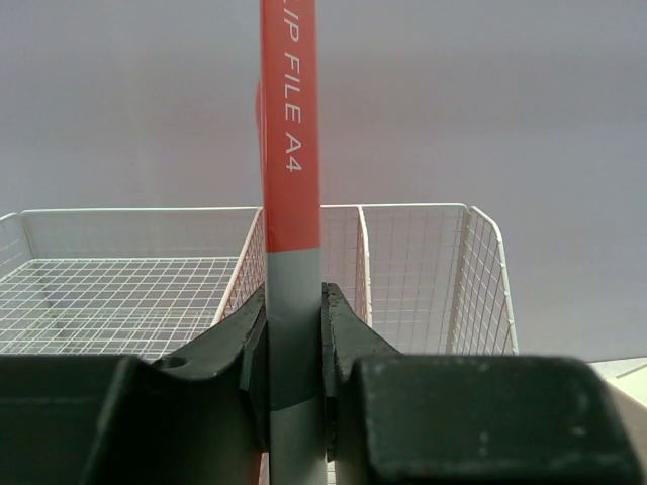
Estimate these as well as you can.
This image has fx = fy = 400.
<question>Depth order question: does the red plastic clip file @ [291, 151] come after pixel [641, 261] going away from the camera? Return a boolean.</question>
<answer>False</answer>
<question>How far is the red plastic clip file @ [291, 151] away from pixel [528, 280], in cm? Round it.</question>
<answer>About 44 cm.</answer>
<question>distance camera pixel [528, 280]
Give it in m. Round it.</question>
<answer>About 0.46 m.</answer>
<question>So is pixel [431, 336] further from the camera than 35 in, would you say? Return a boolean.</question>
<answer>False</answer>
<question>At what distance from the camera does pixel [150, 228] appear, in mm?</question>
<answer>About 379 mm.</answer>
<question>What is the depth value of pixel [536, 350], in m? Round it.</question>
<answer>About 0.50 m.</answer>
